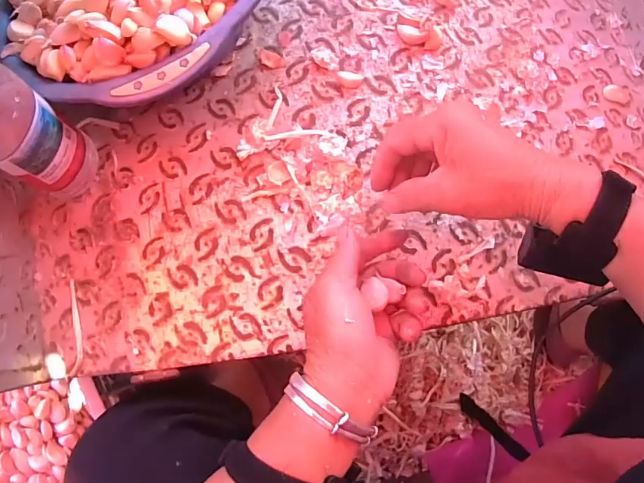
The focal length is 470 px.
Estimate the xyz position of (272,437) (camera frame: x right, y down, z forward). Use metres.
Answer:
(-0.031, 0.115, 0.259)

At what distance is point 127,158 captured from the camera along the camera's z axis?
0.405 meters

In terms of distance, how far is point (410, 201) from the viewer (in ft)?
0.975

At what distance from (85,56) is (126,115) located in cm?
10.0

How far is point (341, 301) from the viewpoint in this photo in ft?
0.917

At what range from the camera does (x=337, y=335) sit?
0.270 m

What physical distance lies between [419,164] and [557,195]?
0.355ft

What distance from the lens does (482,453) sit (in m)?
0.587

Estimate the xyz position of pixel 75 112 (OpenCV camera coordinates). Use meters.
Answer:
(-0.247, -0.129, 0.408)

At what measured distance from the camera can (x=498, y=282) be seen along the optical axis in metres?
0.381

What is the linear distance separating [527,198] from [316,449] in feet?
0.629

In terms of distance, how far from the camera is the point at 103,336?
38.0 cm

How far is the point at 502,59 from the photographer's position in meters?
0.414

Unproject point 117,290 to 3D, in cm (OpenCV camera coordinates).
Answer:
(-18.3, 4.2, 38.8)

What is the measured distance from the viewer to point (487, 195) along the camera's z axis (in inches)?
10.20
